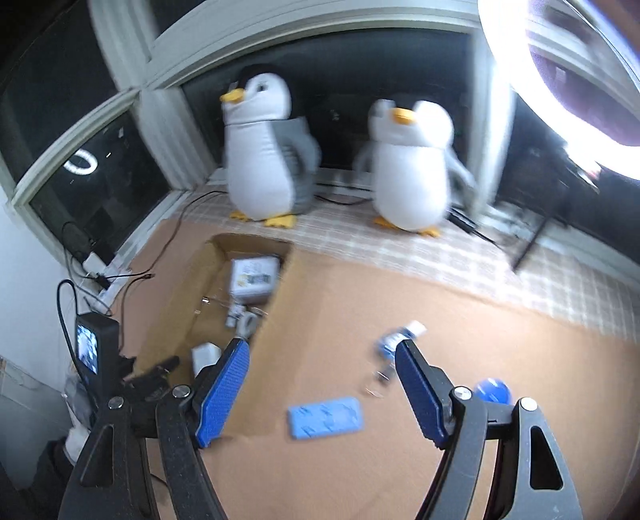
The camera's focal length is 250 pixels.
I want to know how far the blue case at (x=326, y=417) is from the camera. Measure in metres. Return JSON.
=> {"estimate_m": 0.241}
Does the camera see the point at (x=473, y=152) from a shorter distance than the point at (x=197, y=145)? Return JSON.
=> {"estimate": true}
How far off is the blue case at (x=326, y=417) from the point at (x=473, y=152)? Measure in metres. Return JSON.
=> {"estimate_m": 0.415}
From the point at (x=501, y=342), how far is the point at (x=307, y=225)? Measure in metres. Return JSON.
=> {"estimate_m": 0.362}
